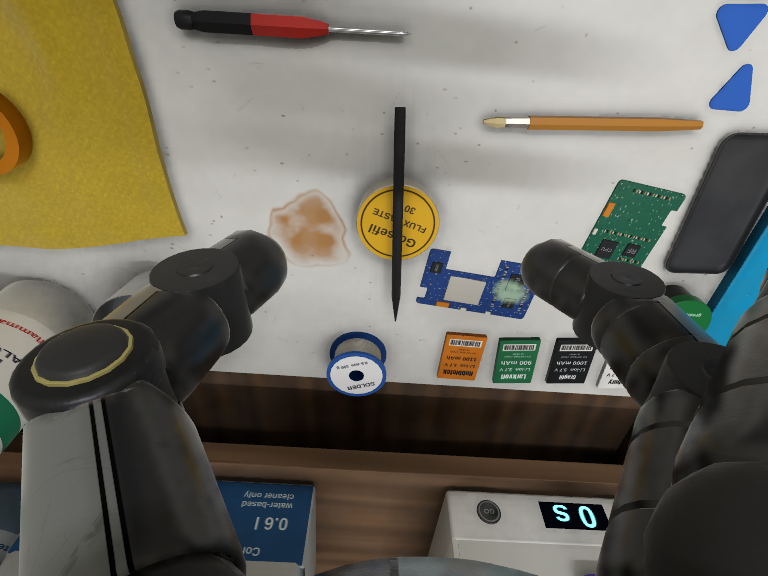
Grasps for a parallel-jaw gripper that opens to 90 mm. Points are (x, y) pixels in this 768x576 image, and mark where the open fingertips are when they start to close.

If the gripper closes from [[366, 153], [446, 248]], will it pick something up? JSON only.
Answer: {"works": true}

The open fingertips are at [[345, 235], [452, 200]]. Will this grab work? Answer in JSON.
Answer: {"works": true}

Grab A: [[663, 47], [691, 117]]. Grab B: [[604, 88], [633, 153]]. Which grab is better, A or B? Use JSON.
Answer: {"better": "B", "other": "slips"}

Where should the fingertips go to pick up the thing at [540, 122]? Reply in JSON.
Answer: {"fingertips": [[584, 147], [598, 96]]}

